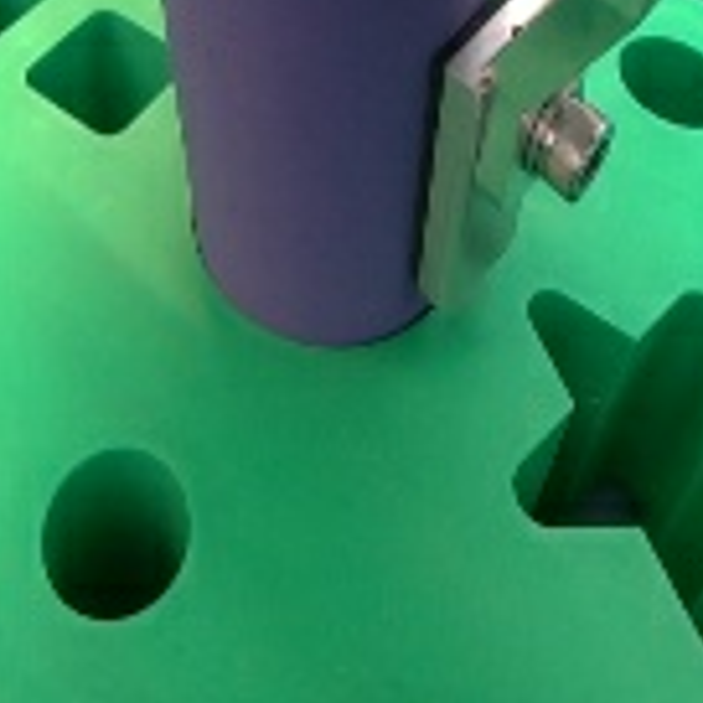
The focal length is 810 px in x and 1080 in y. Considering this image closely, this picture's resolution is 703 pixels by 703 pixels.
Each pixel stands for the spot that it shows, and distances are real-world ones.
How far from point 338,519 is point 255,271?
33mm

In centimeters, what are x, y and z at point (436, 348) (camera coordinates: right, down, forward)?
(1.5, 0.0, 14.4)

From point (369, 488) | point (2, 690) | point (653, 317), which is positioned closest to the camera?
point (2, 690)

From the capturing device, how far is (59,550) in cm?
12.6

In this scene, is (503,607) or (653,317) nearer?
(503,607)

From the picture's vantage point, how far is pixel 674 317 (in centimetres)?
16.0

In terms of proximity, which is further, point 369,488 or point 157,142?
point 157,142

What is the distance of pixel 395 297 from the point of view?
13.7 cm

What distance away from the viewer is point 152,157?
159 millimetres

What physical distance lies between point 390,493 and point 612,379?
0.053 m

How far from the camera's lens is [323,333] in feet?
0.455

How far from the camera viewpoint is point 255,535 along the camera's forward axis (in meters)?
0.123

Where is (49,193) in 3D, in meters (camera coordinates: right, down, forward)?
(-0.059, -0.023, 0.152)

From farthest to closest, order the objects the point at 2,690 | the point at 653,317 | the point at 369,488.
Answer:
the point at 653,317 → the point at 369,488 → the point at 2,690

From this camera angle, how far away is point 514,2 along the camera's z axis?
109 mm

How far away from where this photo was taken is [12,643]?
0.363 feet

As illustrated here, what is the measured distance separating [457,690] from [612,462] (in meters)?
0.085

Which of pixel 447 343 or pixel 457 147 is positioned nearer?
pixel 457 147

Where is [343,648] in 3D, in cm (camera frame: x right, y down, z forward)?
(-0.1, 3.1, 11.6)

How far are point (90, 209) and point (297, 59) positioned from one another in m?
0.065

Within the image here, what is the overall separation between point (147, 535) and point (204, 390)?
0.023 m

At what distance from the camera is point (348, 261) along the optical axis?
128 millimetres

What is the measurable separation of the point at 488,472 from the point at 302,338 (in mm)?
35
